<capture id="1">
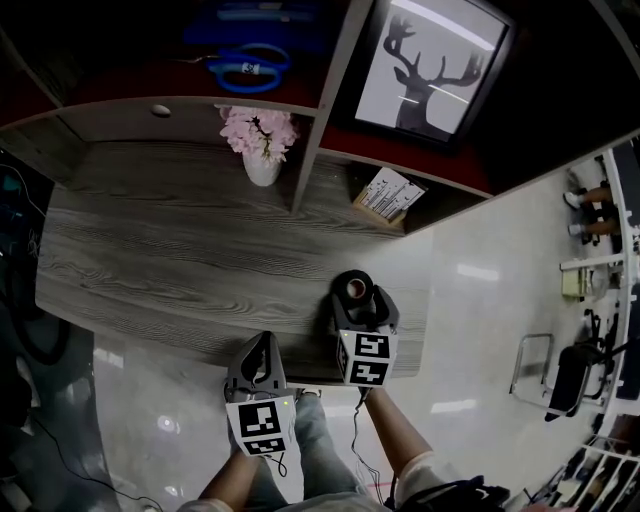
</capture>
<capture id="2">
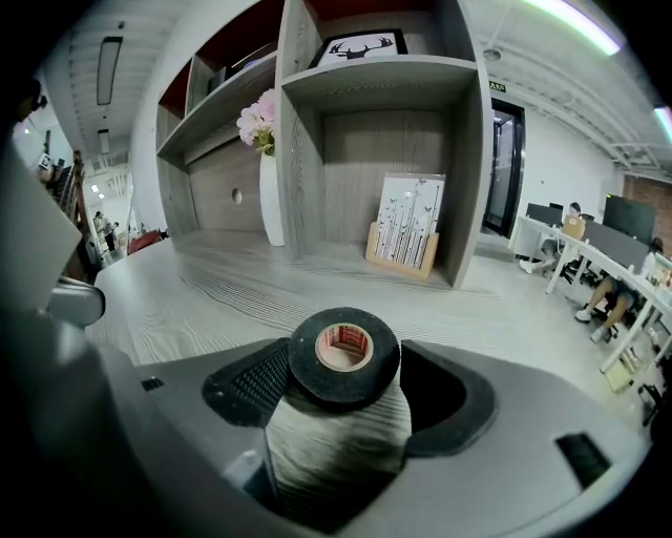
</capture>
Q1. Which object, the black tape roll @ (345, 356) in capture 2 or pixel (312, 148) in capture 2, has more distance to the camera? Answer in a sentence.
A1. Pixel (312, 148) in capture 2 sits farther back.

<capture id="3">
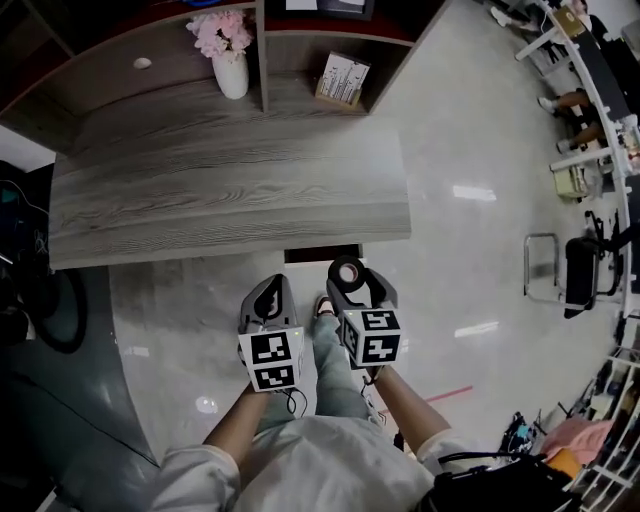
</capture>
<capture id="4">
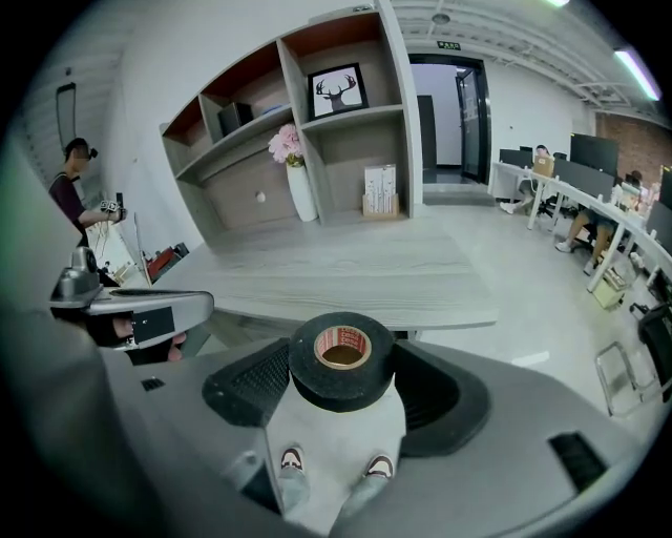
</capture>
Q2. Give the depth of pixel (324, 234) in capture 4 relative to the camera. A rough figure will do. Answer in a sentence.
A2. Pixel (324, 234) in capture 4 sits about 41 centimetres away.

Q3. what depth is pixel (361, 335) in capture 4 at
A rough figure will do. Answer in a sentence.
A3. It's 10 centimetres away.

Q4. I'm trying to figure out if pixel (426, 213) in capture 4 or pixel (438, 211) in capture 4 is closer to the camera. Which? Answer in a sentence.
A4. It's pixel (426, 213) in capture 4.

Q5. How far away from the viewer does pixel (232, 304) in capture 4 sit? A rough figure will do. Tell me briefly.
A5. Somewhere near 25 centimetres.

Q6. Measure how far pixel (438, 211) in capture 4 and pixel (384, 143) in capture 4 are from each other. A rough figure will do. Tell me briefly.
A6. Somewhere around 217 centimetres.

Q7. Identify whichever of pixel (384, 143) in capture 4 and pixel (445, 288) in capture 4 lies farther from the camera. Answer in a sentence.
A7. I think pixel (384, 143) in capture 4.

